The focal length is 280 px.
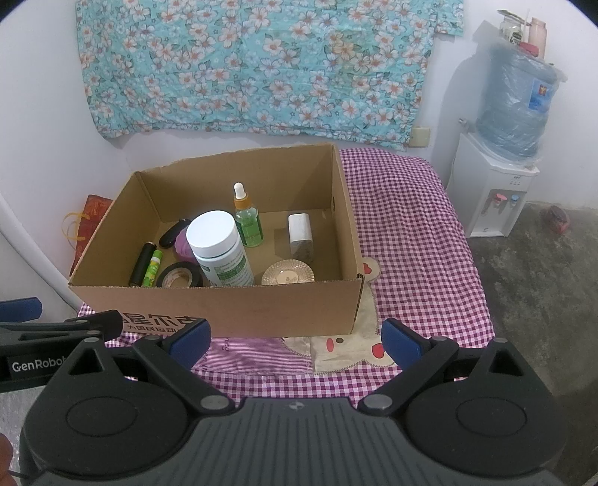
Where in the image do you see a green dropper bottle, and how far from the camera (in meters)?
(247, 219), 0.334 meters

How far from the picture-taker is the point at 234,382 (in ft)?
0.828

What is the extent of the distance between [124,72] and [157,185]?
0.739m

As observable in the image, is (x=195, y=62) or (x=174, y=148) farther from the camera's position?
(x=174, y=148)

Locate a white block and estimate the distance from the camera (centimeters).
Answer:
(300, 236), 31.7 centimeters

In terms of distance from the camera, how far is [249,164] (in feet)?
1.165

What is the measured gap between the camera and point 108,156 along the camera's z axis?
87.2cm

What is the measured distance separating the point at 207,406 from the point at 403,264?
31.3cm

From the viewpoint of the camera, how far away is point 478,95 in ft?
2.293

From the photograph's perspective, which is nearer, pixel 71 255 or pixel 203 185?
pixel 203 185

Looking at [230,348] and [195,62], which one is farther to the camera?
[195,62]

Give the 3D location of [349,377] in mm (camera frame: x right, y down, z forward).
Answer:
(51, 115, 249)

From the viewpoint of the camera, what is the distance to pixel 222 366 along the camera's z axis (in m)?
0.263

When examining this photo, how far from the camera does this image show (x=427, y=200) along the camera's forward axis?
1.284 ft

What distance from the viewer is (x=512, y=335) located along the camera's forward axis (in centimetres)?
67.1

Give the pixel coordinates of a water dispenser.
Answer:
[501, 187]

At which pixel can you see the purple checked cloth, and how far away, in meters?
(407, 232), 0.359 meters

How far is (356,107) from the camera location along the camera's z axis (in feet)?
2.643

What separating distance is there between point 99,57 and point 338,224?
1056mm

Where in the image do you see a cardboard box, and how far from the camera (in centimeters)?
(239, 303), 22.9 centimeters

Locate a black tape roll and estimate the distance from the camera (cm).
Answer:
[180,272], 33.5 cm

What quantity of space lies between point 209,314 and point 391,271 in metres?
0.212

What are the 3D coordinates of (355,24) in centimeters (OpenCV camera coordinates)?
(17.0, -68.0, 59.0)
